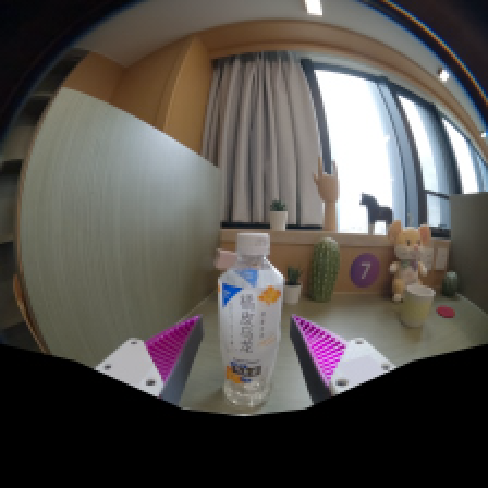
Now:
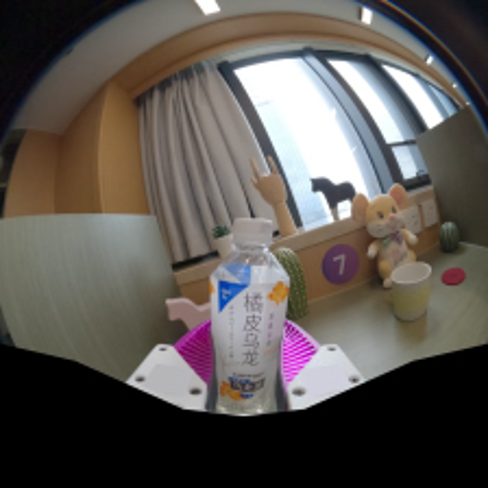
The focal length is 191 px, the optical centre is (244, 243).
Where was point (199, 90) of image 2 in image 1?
[280, 76]
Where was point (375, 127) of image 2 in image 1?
[419, 170]
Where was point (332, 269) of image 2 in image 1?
[357, 271]
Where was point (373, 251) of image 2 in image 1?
[394, 268]
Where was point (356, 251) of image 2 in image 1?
[379, 264]
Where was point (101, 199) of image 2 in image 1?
hidden
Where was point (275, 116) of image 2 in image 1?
[338, 126]
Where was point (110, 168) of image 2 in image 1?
[178, 113]
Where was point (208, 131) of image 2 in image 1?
[280, 116]
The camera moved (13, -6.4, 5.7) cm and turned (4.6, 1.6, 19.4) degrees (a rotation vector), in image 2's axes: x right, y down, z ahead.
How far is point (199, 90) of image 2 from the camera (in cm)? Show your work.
In image 1: (280, 76)
Lens distortion: too large to triangulate
Depth ~ 85.8 cm
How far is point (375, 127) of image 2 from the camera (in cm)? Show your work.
In image 1: (419, 170)
Lens distortion: too large to triangulate
Depth ~ 83.7 cm
